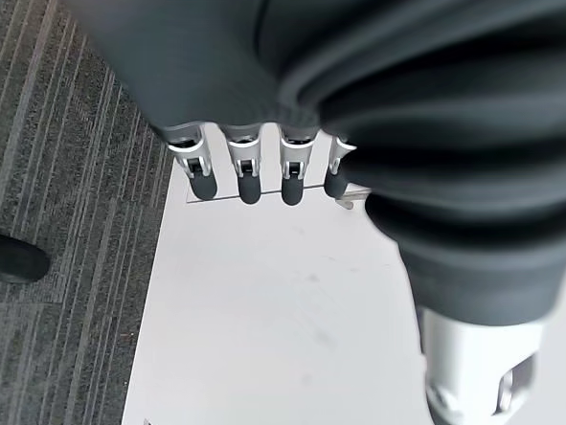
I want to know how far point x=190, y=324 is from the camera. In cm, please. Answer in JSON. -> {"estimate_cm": 52.6}
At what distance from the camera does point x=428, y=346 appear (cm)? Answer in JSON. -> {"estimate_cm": 7.7}
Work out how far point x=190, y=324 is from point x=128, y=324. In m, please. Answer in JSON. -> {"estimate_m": 0.171}
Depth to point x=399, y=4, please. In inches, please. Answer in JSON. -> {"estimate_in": 1.7}
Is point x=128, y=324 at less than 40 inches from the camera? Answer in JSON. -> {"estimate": true}
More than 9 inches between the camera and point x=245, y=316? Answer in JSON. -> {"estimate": true}
